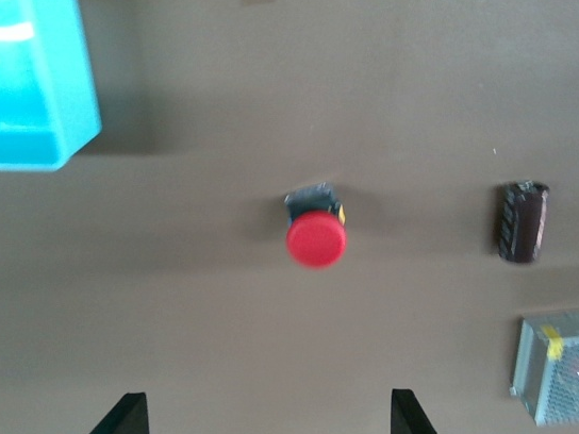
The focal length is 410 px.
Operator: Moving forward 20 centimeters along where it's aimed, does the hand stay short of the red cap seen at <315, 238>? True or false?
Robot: false
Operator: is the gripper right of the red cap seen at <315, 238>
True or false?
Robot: false
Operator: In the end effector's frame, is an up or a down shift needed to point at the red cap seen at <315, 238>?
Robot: up
